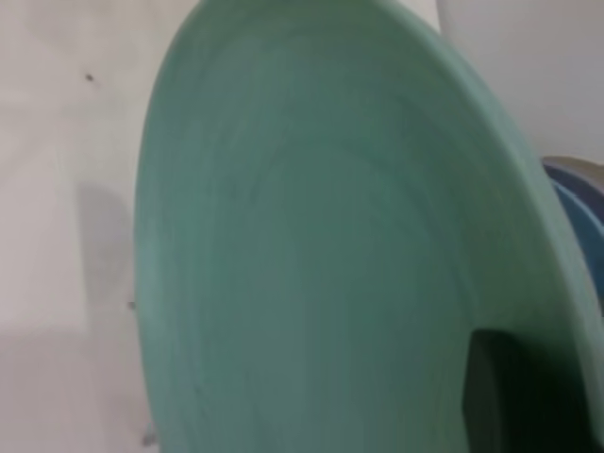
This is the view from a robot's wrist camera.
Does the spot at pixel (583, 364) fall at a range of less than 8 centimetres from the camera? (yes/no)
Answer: no
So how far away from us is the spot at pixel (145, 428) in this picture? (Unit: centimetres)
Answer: about 36.5 centimetres
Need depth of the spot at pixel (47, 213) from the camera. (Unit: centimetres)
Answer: about 35.0 centimetres
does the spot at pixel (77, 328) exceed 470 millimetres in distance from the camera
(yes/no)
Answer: no
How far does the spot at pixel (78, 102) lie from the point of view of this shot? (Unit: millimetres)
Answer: about 368 millimetres
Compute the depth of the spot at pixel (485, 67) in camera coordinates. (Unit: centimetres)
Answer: about 59.5 centimetres
